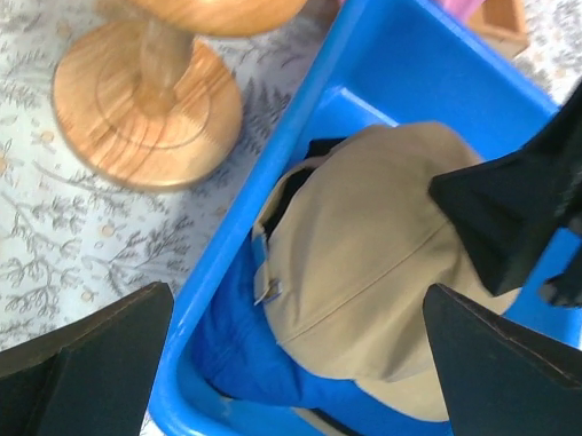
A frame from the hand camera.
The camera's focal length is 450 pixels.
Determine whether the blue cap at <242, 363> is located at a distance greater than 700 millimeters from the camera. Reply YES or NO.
NO.

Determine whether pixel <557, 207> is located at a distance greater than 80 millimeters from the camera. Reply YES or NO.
YES.

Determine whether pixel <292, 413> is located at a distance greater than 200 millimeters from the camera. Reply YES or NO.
YES.

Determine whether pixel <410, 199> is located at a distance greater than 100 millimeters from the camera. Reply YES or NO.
YES.

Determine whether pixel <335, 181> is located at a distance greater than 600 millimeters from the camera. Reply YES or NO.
NO.

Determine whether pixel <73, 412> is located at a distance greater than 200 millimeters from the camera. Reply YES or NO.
NO.

